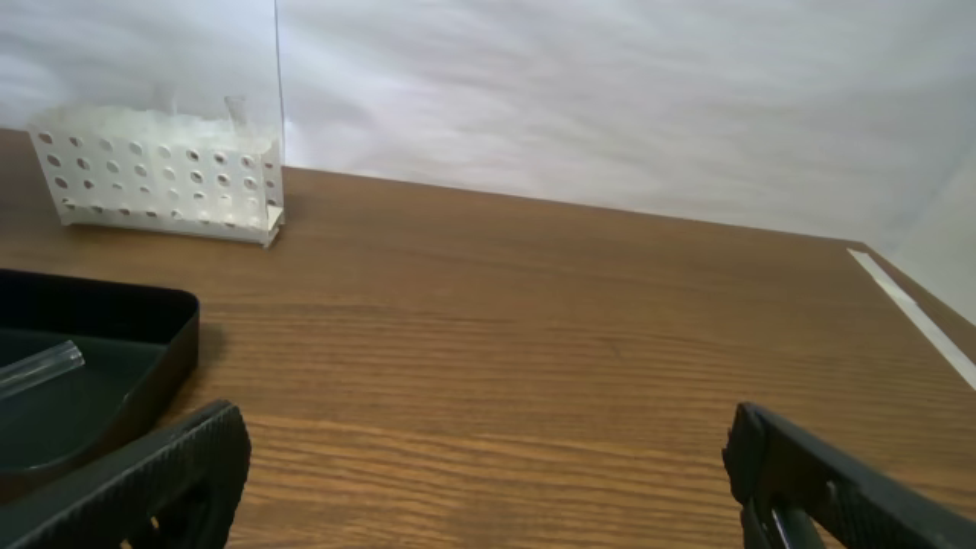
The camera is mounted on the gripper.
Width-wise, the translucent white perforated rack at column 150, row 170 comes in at 10 centimetres.
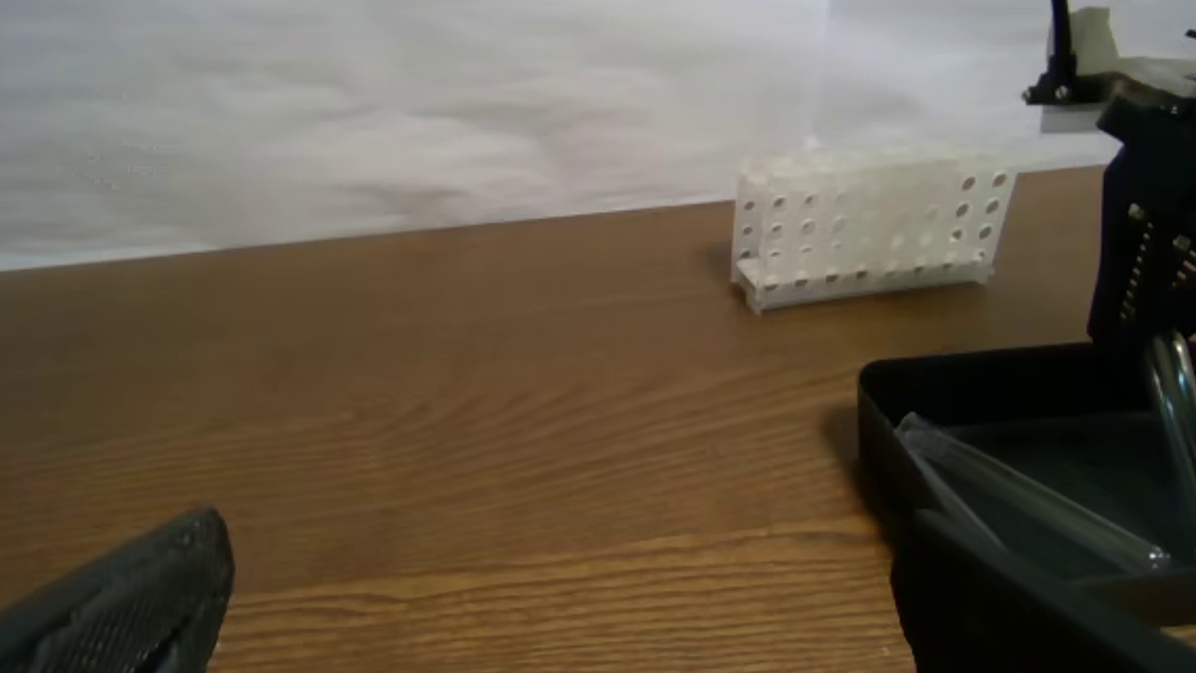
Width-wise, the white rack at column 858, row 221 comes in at 10 centimetres.
